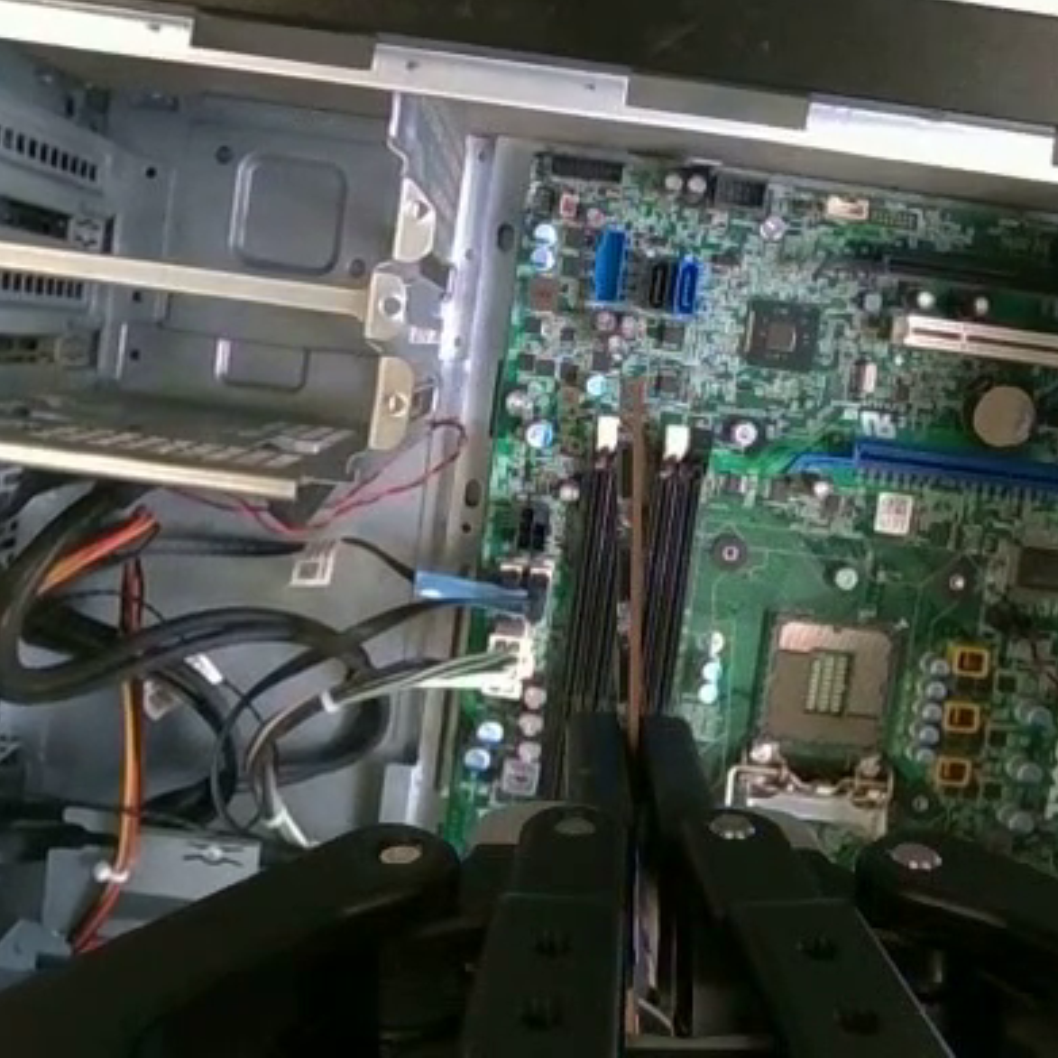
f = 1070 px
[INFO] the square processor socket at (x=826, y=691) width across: 1.6 inches
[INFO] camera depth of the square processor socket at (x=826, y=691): 13.7 inches
